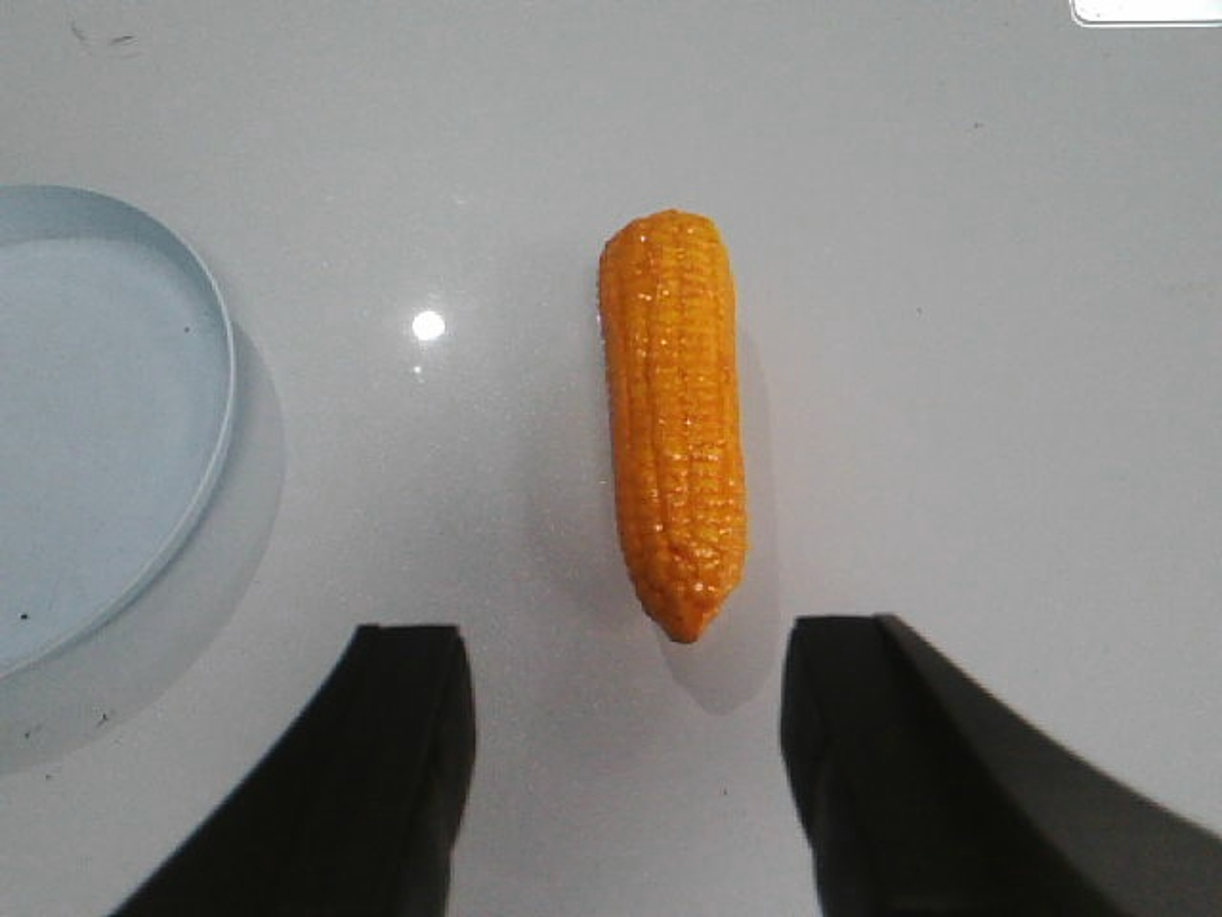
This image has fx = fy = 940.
The breadth of the corn is about 3.7 centimetres.
The vector from the corn at 663,268 to the plate at 117,335 has a length of 20.1 centimetres.
The object referred to as the corn is roughly 13.2 centimetres long.
